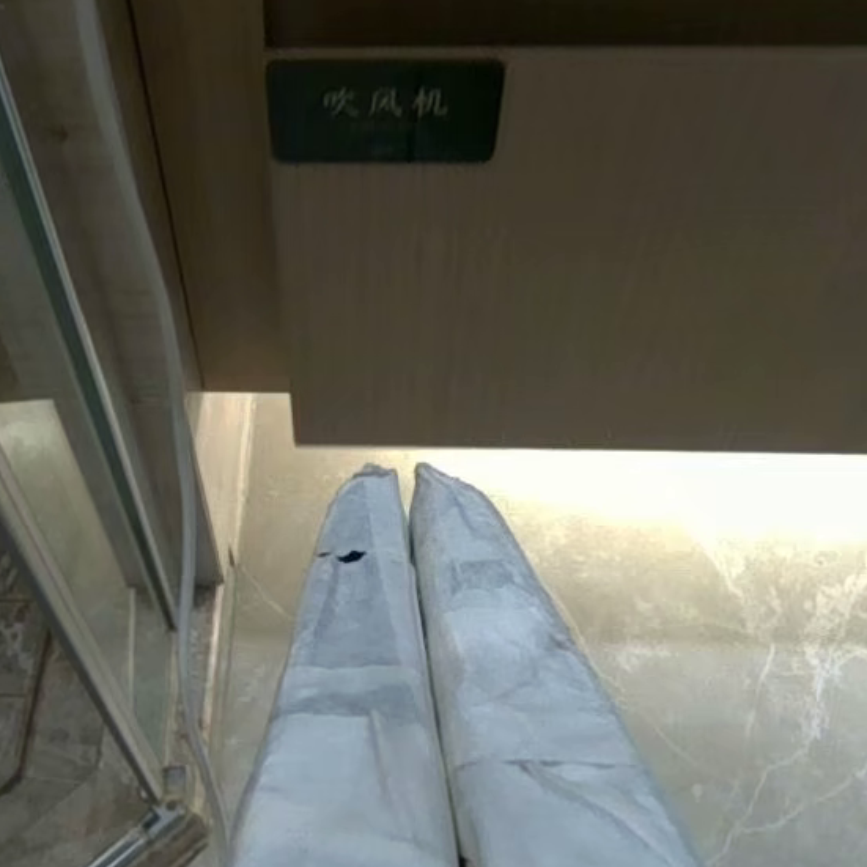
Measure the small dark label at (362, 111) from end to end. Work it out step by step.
Actual size: about 10.1 cm
Edge pixels: (269, 111), (498, 111)
Size in the image = 498 - 269 = 229 px
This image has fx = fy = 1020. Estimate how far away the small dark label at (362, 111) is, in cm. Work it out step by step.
Depth = focal length * actual size / size in the image = 1020 * 10.1 / 229 = 45.0 cm
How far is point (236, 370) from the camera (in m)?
0.606
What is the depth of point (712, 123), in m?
0.443
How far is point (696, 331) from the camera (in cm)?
54.2
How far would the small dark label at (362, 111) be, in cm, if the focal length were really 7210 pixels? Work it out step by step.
Depth = focal length * actual size / size in the image = 7210 * 10.1 / 229 = 318.0 cm
